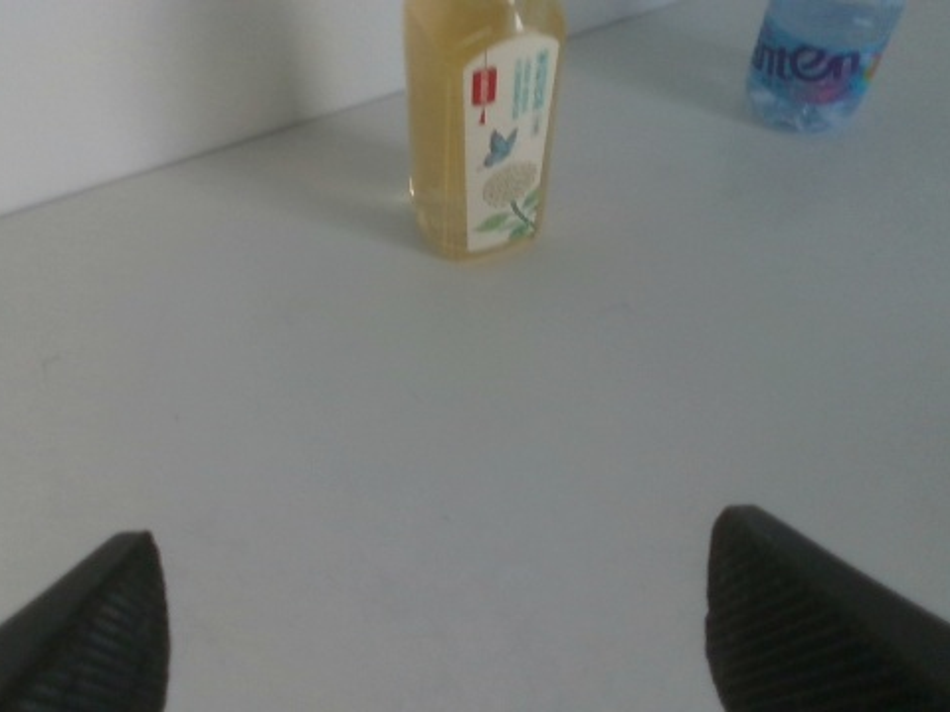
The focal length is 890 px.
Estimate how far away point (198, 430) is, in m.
0.394
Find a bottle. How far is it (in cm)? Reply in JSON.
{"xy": [483, 42], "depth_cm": 34.2}
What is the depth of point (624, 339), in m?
0.417
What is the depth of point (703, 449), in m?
0.377
